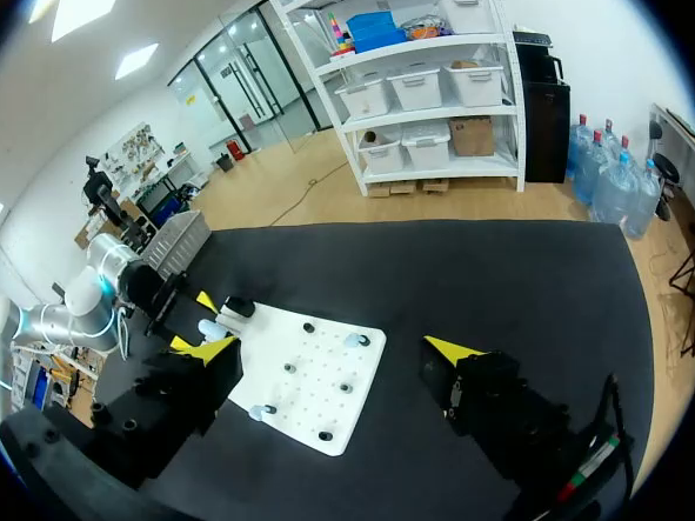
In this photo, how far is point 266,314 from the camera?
36.7 cm

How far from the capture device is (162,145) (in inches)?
133.87

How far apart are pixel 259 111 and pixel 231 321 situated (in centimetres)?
427.8

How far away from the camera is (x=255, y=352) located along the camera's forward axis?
0.326m

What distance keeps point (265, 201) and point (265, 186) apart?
1.254 feet

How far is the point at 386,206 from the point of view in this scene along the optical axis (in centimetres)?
168.4

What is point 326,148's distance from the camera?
2.775 meters

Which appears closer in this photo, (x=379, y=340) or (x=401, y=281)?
(x=379, y=340)

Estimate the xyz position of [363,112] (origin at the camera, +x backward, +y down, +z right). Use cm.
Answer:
(-133.1, -90.6, 10.7)

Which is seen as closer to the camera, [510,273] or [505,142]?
[510,273]

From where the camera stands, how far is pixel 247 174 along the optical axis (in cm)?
328.2

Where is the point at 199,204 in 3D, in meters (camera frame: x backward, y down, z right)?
(-3.369, -0.886, -2.339)

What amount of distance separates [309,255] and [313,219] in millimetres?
1514

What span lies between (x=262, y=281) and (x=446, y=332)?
317 millimetres

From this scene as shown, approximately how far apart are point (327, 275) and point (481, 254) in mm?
230

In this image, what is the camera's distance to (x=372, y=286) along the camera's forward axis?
0.342m

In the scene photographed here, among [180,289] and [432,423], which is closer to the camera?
[432,423]

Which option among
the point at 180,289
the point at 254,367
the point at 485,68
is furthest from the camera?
the point at 485,68

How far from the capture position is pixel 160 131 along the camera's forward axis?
3303mm

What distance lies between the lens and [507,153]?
133.9cm

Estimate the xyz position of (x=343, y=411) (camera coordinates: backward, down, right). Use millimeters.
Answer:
(-235, 164, -3)

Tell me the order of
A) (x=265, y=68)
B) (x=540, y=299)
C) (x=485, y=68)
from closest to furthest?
(x=540, y=299) → (x=485, y=68) → (x=265, y=68)

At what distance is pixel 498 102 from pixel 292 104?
3199 mm
